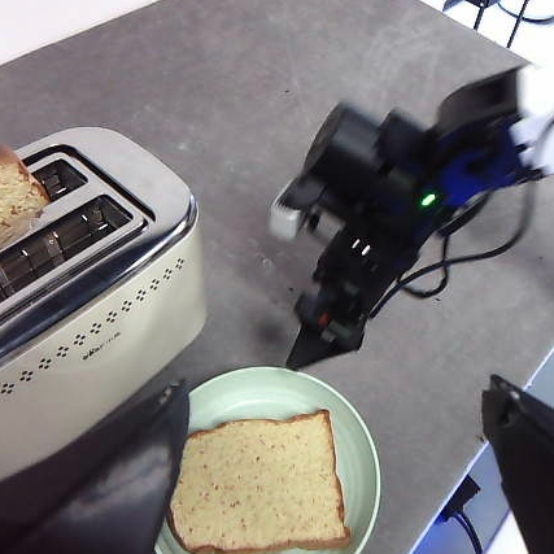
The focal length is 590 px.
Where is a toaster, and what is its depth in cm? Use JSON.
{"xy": [38, 339], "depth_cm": 37.9}
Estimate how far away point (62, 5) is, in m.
0.830
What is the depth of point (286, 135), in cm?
79.0
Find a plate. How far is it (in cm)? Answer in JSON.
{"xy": [264, 391], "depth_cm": 55.5}
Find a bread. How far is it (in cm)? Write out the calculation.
Location: (257, 491)
Edges: (245, 421), (262, 553)
Apparent span = sqrt((262 - 245)^2 + (553 - 421)^2) = 133 px
True span: about 11.1 cm
Distance = focal length * true span / apparent span = 590 * 11.1 / 133 = 49.2 cm
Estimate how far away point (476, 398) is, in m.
0.590
